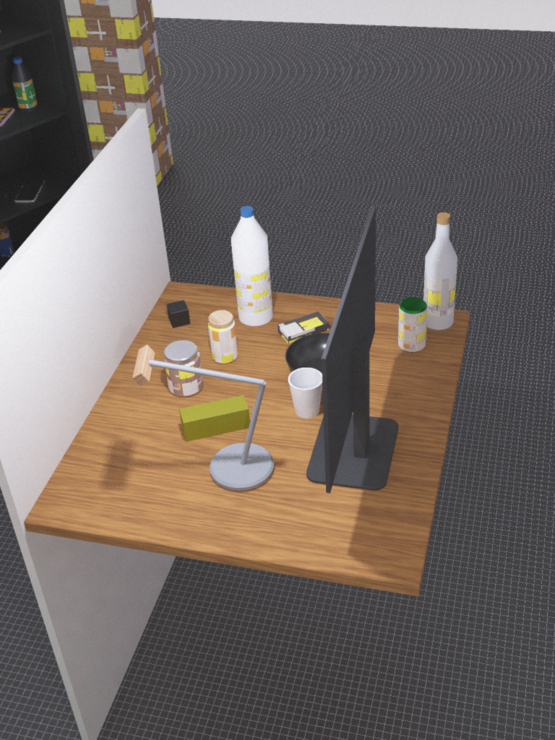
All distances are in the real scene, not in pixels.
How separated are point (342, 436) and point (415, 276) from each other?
7.667 ft

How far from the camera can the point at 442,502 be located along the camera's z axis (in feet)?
10.394

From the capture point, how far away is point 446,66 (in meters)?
5.898

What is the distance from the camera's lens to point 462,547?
9.908 feet

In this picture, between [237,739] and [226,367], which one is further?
[237,739]

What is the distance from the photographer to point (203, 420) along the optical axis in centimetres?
218.5

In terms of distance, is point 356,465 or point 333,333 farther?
point 356,465

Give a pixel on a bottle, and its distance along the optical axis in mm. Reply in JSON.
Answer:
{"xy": [251, 270], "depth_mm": 2432}

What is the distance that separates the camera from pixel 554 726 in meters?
2.542

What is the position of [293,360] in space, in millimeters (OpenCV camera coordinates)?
(37, -22, 2382)

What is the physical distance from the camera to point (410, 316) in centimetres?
234.5

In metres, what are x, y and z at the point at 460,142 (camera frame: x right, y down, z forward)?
(0.936, -1.162, 5.114)

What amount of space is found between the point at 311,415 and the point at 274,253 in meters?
2.231

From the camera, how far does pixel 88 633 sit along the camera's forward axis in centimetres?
245.1

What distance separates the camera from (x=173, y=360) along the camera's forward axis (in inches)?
89.14

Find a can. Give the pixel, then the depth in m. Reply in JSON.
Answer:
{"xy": [412, 324], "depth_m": 2.357}

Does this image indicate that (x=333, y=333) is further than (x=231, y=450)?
No

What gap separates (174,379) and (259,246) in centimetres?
38.5

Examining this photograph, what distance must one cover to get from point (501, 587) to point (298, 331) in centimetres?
103.1
